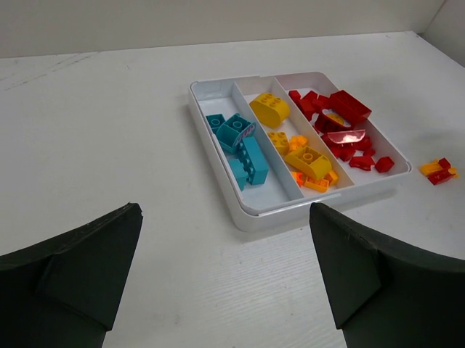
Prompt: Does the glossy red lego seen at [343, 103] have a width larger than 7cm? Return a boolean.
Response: false

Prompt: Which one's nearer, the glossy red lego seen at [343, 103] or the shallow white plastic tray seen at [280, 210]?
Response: the shallow white plastic tray

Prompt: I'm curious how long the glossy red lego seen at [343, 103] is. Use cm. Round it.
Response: 7cm

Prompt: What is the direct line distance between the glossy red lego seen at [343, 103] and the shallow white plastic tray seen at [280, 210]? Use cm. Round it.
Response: 24cm

